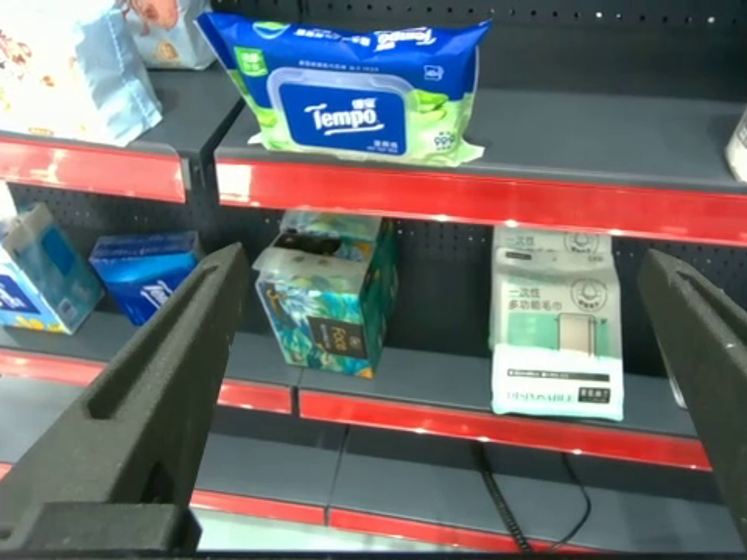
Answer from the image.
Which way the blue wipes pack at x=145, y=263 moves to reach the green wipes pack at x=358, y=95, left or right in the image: right.
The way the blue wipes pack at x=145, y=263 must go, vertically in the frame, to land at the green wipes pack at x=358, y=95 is up.
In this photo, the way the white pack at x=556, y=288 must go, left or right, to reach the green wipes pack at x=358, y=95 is left.
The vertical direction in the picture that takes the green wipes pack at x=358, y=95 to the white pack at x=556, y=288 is down.
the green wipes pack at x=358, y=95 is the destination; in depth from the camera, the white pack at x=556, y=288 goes closer
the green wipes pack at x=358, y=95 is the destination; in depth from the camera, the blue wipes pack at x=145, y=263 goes closer
